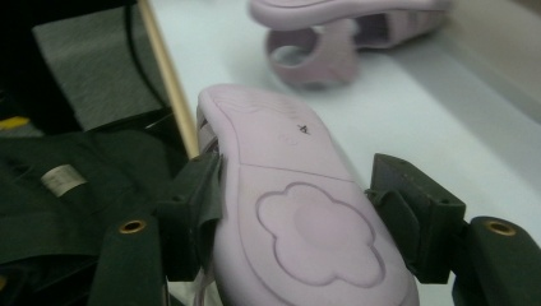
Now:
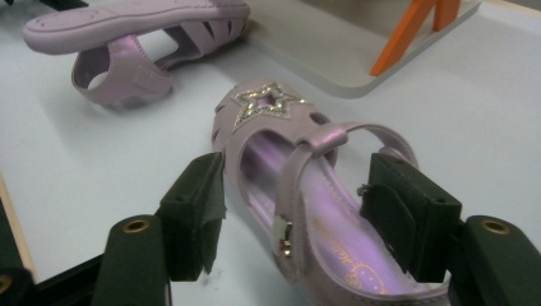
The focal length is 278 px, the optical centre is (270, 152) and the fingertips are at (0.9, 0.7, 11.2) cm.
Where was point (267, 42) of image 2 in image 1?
[458, 40]
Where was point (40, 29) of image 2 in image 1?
[273, 4]
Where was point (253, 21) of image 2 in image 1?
[449, 16]
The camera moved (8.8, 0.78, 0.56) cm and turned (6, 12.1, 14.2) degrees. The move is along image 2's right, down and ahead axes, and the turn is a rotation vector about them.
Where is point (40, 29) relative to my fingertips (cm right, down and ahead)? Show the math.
In image 1: (273, 4)
Lens distortion: small
Corrected for the turn = (273, 4) rotated by (-6, -12.1, -14.2) degrees = (183, 46)
Disparity in x = 183 - 40 = 143 px
Pixels from centre = 183 - 270 = -87 px
Depth = (focal length · move right - pixels from centre · move ahead) / disparity = (278 · 8.8 - (-87) · 0.56) / 143 = (2446.4 - (-48.72)) / 143 = 2495.12 / 143 = 17.4 cm
Right of the camera = (x - centre x) · depth / focal length = (40 - 270) · 17.4 / 278 = -14.4 cm
Down from the camera = (y - centre y) · depth / focal length = (29 - 152) · 17.4 / 278 = -7.7 cm
Offset = (right, down, depth) - fingertips = (-14.4, -7.7, 17.4) - (0.9, 0.7, 11.2) = (-15.3, -8.4, 6.2) cm
If I closed now, would that point be between the fingertips? no
